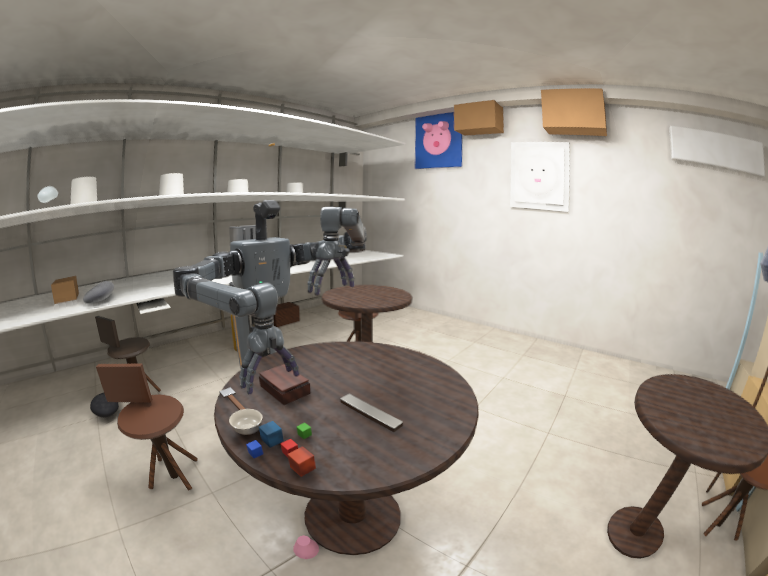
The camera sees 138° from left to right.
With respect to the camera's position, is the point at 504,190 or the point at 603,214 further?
the point at 504,190

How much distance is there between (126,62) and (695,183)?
568.9cm

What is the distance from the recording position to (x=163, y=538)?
929mm

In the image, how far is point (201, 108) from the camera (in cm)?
198.1

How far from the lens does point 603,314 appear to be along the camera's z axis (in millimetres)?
3006

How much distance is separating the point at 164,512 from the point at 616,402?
3.29 m

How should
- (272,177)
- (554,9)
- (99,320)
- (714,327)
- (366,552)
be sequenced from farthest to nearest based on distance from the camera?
(272,177) → (714,327) → (99,320) → (554,9) → (366,552)

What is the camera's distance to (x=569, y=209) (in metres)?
3.09

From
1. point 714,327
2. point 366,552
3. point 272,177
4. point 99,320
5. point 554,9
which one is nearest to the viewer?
point 366,552

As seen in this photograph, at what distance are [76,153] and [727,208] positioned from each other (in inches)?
260.82

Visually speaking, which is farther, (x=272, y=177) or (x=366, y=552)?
(x=272, y=177)

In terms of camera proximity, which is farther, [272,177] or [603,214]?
[272,177]

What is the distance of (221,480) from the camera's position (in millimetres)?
1414

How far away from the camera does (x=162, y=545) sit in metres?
0.89

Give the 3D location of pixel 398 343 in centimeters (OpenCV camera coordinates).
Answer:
(16.0, 61.1, 348.1)

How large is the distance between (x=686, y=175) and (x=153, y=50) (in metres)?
5.23

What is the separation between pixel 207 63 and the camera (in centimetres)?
224.1

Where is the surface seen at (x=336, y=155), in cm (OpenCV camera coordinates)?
(-72.4, -201.9, 454.7)

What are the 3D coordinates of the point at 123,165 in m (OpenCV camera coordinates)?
(-2.651, -1.247, 2.319)

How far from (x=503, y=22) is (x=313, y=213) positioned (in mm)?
3475

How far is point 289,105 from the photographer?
3.75m

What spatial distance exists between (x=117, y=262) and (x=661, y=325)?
231.08 inches

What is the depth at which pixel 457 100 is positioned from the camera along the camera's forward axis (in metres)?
3.47
